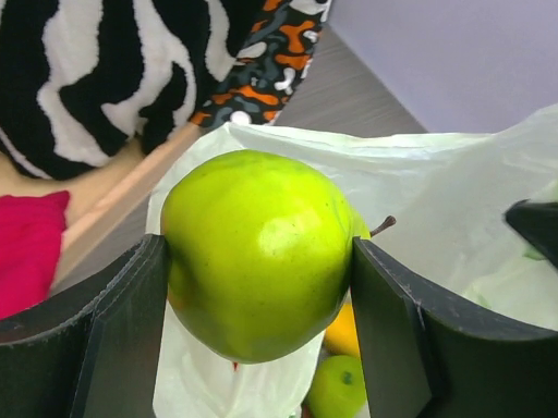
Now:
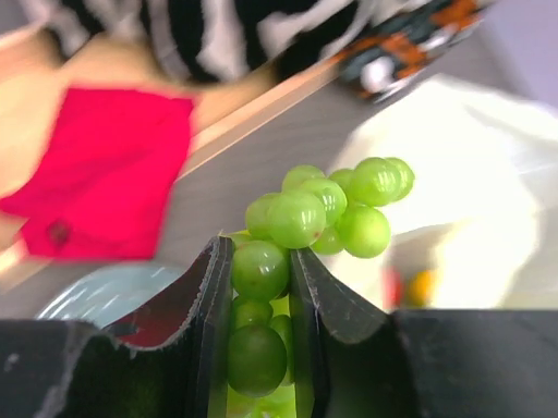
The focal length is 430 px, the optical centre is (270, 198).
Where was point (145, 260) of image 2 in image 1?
hidden
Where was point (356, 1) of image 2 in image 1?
[181, 69]
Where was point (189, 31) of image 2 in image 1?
[34, 131]
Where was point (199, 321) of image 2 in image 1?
on the gripper
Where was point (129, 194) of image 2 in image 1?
out of view
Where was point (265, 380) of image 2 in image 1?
moved
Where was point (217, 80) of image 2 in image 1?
[85, 167]
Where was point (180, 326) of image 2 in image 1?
on the gripper
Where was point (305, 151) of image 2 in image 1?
hidden
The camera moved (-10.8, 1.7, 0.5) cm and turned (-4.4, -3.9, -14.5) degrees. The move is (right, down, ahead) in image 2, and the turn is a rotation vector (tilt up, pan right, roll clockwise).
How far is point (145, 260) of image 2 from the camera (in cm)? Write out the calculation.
Match in image 1: hidden, so can't triangulate
Estimated depth ≈ 45.6 cm
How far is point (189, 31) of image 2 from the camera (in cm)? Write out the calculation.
Match in image 1: (34, 131)
Lens distortion: small
Without the rotation = (34, 131) rotated by (4.4, 3.9, 14.5) degrees = (94, 47)
Parallax in x = 94 - 189 = -95 px
Pixels from centre = 94 - 270 = -176 px
Depth = (focal length × move right - pixels from centre × move ahead) / parallax = (430 × (-10.8) - (-176) × 0.5) / (-95) = (-4644 - (-88)) / (-95) = -4556 / (-95) = 48.0 cm
